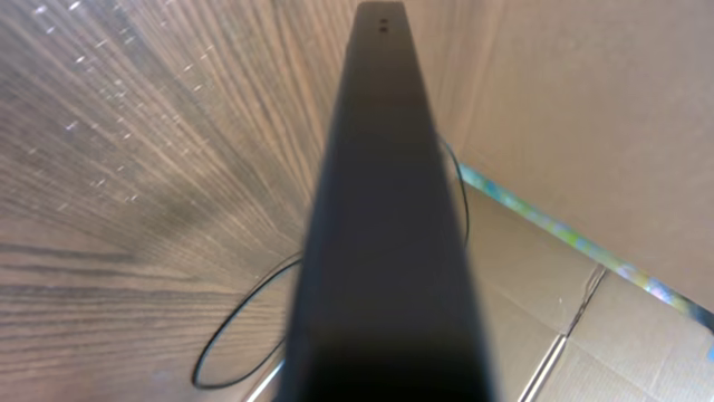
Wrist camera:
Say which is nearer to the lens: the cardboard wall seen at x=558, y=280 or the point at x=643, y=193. The point at x=643, y=193
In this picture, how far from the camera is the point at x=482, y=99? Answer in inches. Roughly 29.2 in
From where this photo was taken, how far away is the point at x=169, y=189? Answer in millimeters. Roughly 216 mm
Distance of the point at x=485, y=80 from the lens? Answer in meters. Roughly 0.691 m
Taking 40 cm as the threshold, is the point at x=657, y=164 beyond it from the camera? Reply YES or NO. YES
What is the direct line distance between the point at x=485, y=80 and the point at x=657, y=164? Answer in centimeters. Roughly 32.2 cm
